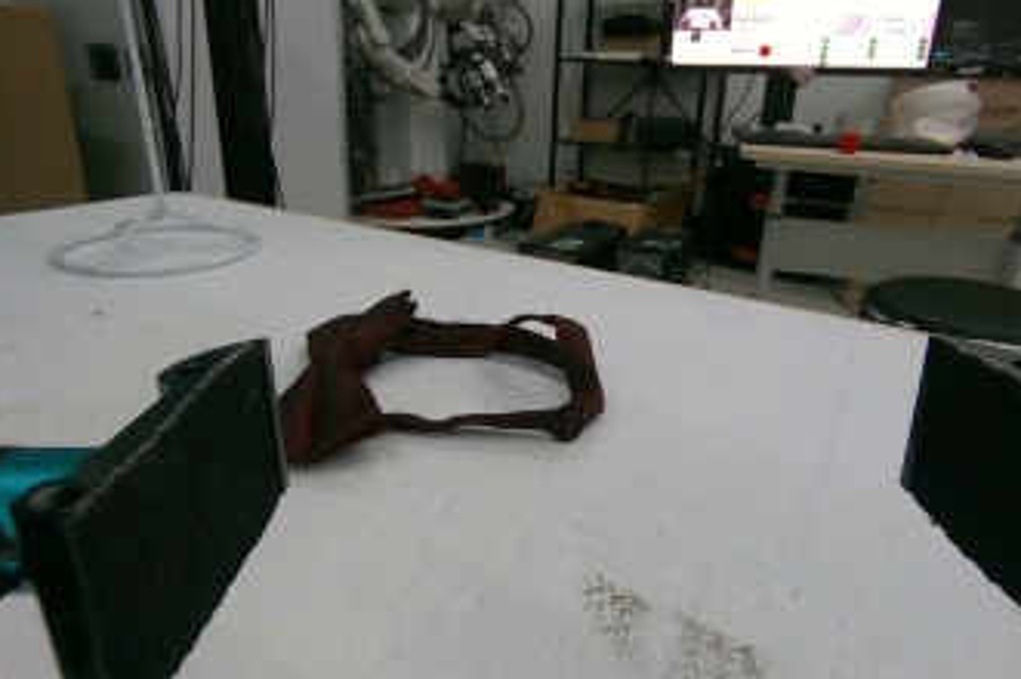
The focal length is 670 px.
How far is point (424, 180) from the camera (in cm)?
316.7
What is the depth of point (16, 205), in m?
1.73
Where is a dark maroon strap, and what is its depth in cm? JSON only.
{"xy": [331, 415], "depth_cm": 24.1}
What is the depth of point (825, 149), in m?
1.38
